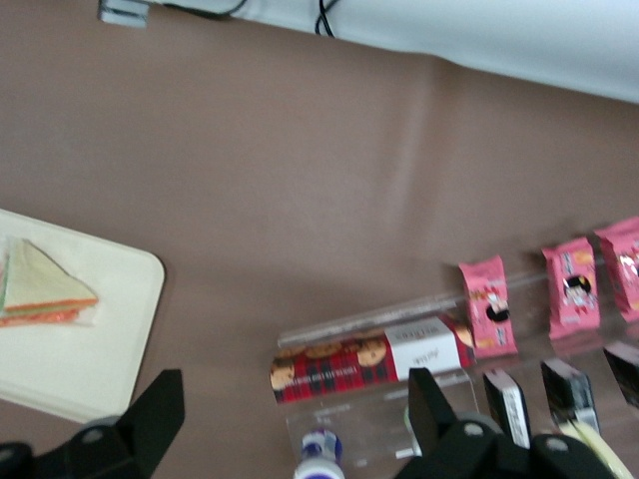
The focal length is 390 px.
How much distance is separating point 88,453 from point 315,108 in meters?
0.531

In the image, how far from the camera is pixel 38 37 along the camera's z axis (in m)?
0.574

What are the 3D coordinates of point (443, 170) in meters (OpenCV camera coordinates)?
(0.173, -0.101, 0.553)

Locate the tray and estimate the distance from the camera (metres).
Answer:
(110, 339), 0.565 metres

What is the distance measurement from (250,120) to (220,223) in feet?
0.515

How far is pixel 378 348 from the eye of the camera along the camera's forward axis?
1.452ft

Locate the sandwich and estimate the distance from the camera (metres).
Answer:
[40, 289], 0.531 metres

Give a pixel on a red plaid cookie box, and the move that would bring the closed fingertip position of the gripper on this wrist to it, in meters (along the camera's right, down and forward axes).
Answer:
(349,364), offset (0.040, 0.091, 0.288)

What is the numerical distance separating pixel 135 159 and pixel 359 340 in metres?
0.417

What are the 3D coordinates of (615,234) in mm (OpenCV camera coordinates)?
(373, -8, 487)

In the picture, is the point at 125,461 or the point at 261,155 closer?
the point at 125,461

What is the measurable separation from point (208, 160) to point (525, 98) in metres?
0.469

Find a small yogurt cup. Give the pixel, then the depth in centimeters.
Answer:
(319, 454), 41.7 centimeters

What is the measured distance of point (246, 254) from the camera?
562mm

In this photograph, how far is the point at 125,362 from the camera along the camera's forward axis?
22.19 inches

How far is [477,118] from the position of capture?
55.2cm

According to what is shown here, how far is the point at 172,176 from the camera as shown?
1.858 ft

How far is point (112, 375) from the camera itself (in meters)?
0.564

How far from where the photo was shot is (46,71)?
573mm
